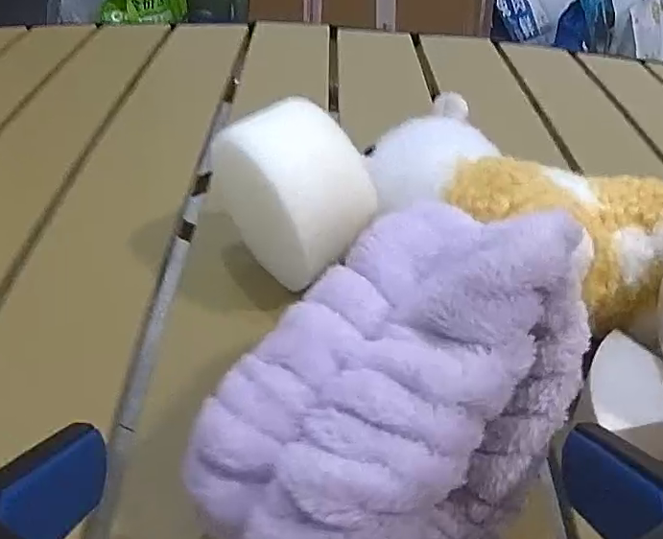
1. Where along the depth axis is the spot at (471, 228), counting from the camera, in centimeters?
I'd estimate 14.1cm.
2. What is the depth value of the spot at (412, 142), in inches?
Maybe 9.7in.
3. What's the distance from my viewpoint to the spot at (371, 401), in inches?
Approximately 4.9in.
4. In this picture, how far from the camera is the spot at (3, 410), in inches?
Roughly 7.8in.
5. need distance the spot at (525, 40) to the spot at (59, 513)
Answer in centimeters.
About 189.9cm.
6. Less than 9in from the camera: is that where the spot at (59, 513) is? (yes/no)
yes
